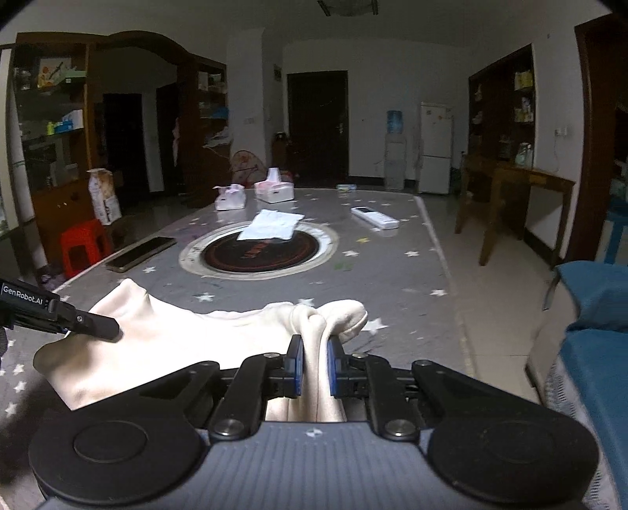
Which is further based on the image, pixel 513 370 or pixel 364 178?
pixel 364 178

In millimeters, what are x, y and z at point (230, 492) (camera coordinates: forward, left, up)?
(37, 14, -37)

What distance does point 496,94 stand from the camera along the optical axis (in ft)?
8.971

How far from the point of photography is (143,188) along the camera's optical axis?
14.093ft

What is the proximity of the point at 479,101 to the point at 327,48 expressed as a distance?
100.48 inches

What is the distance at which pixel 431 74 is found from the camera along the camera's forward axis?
3596mm

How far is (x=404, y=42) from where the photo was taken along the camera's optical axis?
344.7 cm

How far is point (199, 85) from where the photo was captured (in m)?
3.071

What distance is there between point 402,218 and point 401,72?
4437 mm

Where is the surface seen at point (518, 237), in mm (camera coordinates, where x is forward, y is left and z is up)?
(2474, -2123, 351)

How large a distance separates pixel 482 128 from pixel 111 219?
4699 mm

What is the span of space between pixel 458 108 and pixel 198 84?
388.9 centimetres

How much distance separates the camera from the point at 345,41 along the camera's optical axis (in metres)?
3.638

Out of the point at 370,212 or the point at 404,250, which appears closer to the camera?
the point at 404,250

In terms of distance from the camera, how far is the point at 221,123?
373.6 cm

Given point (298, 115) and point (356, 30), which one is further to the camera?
point (298, 115)

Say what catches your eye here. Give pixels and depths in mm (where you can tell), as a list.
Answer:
- blue-covered seat [597, 314]
- red stool [84, 245]: 1521 mm
- white remote [374, 218]: 661 mm

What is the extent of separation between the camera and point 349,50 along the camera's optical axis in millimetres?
3712
